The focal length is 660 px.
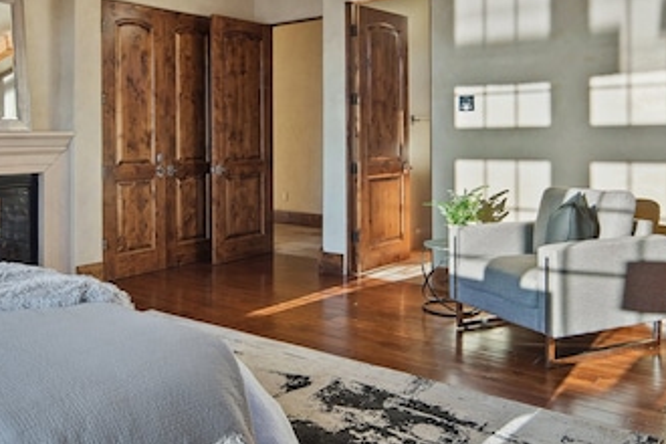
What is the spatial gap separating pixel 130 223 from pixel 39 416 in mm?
4528

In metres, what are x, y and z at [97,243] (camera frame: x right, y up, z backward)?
(-1.97, -0.17, -5.54)

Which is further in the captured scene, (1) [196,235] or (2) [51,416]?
(1) [196,235]

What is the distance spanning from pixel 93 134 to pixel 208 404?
4220mm

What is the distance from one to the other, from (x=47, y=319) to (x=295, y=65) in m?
7.50

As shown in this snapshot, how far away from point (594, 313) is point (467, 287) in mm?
708

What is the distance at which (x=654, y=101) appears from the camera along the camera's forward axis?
4.17 m

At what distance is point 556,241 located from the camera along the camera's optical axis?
3811 mm

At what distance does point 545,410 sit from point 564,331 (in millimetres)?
609

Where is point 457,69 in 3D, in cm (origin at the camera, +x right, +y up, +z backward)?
(94, 117, -501)

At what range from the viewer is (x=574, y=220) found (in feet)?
12.3

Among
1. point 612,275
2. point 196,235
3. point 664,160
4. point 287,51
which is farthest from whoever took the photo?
point 287,51

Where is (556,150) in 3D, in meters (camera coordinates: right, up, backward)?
(1.53, 0.51, -4.61)

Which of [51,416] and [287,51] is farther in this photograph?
[287,51]

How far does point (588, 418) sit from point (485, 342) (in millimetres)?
1037

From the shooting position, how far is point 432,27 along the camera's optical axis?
16.7ft

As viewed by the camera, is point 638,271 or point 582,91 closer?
point 638,271

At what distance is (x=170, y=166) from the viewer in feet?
19.9

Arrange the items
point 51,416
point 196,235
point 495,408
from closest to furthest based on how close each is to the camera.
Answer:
point 51,416 < point 495,408 < point 196,235

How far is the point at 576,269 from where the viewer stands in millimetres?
3447

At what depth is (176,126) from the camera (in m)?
6.09

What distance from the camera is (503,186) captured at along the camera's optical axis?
193 inches

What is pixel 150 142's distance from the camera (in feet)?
19.2
